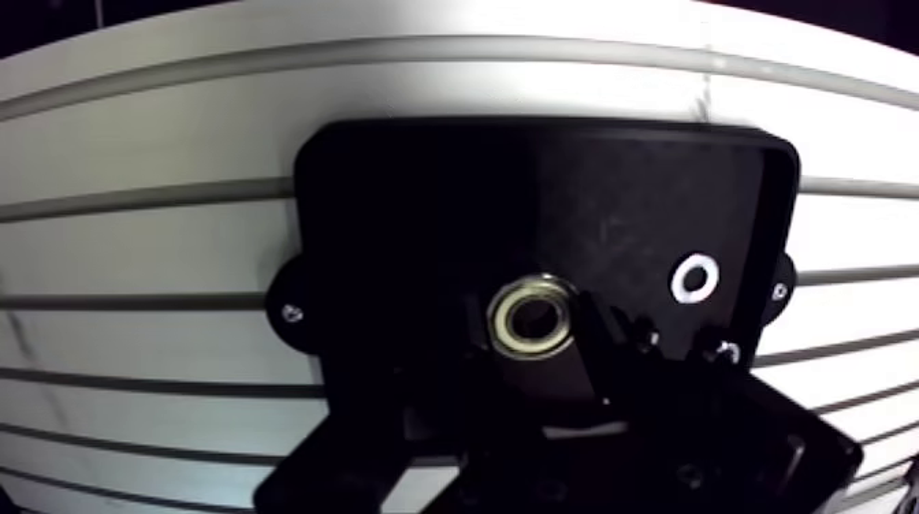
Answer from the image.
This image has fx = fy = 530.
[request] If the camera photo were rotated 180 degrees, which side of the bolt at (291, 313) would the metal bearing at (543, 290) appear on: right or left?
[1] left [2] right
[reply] 1
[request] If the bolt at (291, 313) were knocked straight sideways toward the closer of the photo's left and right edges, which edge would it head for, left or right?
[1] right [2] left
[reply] 2
